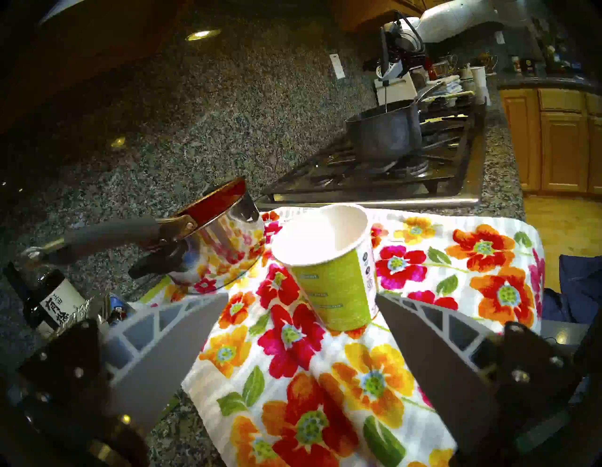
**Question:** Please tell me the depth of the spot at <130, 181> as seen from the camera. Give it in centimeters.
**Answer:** 45.5 cm

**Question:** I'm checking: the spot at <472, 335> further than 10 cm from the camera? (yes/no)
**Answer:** No

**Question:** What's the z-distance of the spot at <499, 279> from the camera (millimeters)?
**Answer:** 180 mm

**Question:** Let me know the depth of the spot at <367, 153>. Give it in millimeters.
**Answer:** 453 mm

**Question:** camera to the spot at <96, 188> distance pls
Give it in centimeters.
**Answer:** 40.7 cm

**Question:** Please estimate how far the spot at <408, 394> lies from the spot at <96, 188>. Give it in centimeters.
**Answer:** 59.8 cm

